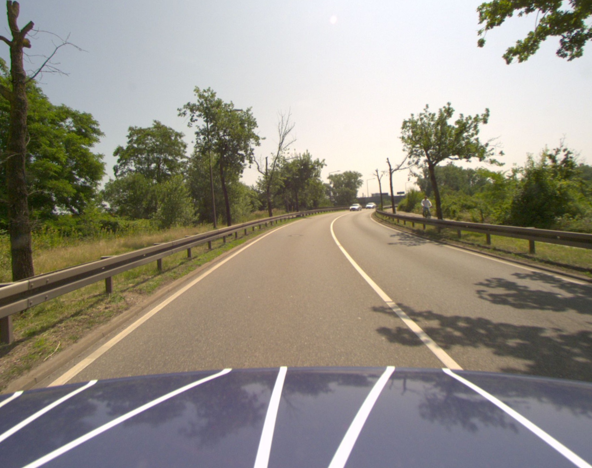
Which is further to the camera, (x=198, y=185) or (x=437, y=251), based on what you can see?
(x=198, y=185)

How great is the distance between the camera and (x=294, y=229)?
22009mm

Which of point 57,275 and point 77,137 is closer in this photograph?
point 57,275

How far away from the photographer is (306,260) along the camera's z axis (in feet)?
32.1

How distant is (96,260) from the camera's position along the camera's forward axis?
10.8 meters

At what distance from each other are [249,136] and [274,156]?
12508 mm

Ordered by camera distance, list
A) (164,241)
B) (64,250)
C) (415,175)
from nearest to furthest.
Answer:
(64,250) < (164,241) < (415,175)

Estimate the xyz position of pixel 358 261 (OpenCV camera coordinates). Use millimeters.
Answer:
(1813, 780, 9483)

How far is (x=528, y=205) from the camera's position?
13.9 m

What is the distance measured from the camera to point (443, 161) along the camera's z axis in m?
15.9

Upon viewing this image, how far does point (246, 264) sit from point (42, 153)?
16161 millimetres

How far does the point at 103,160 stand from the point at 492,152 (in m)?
24.8

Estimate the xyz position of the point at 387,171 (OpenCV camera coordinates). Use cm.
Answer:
(786, -542, 2726)

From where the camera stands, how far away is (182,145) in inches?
1537

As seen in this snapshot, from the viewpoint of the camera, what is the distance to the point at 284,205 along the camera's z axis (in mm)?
51011

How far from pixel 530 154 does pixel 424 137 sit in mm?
4374

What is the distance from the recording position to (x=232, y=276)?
25.5ft

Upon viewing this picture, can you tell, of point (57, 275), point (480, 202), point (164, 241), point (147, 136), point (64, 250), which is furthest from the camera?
point (147, 136)

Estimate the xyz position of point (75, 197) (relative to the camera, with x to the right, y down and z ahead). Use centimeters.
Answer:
(-1504, -248, 2079)

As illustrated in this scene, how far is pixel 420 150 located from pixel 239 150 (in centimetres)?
923

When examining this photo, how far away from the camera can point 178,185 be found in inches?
990

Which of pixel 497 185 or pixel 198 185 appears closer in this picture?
pixel 497 185

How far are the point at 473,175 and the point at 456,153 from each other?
7198 millimetres
